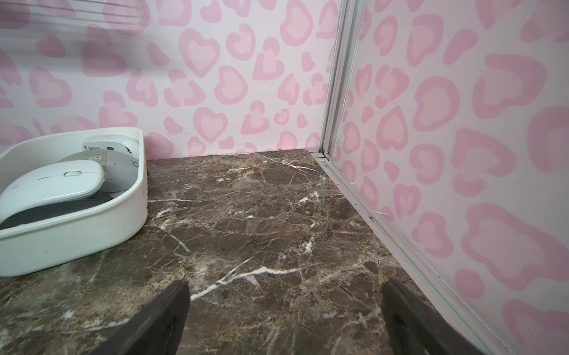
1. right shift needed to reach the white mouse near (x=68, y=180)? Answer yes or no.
No.
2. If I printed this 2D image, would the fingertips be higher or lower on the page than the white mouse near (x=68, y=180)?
Lower.
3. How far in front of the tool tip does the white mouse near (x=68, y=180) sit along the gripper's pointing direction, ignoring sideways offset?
15.3 centimetres.
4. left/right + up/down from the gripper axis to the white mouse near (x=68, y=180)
26.5 centimetres to the left; 2.4 centimetres down.
